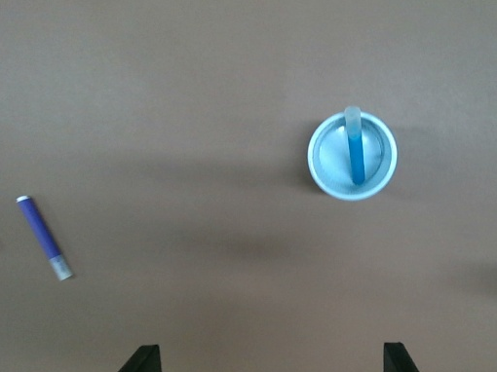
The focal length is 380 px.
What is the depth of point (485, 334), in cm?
50.2
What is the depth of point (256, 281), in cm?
52.5
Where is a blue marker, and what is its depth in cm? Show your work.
Pixel: (27, 205)
Opposite edges: (22, 196), (66, 278)
Size in the image = √((66 - 22)² + (278 - 196)²) = 93 px
Physical size ≈ 13.1 cm
Depth = focal length · physical size / size in the image = 380 · 13.1 / 93 = 53.5 cm
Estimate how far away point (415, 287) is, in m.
0.50
